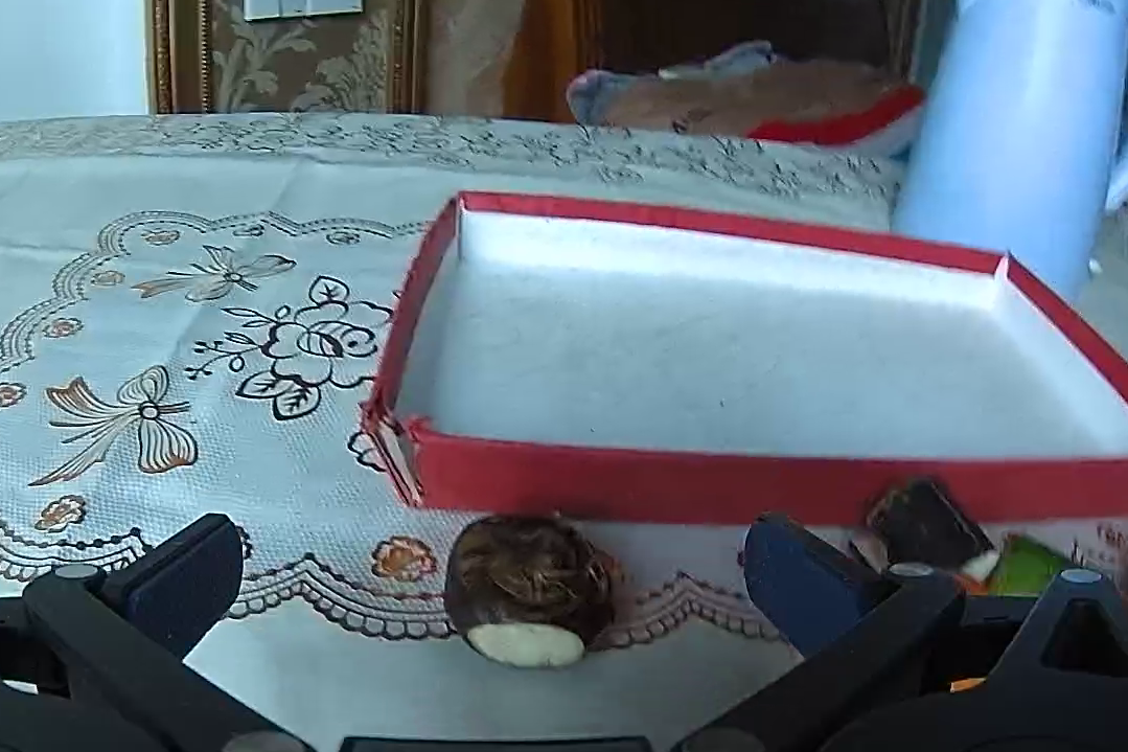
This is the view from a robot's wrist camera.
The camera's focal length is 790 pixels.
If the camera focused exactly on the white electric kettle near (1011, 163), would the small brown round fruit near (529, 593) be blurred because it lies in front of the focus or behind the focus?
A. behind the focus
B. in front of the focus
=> B.
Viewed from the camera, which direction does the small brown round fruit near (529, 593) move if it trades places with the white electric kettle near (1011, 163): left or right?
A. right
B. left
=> A.
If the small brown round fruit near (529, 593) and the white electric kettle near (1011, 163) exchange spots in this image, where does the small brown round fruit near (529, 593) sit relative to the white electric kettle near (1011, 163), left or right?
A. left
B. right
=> B.
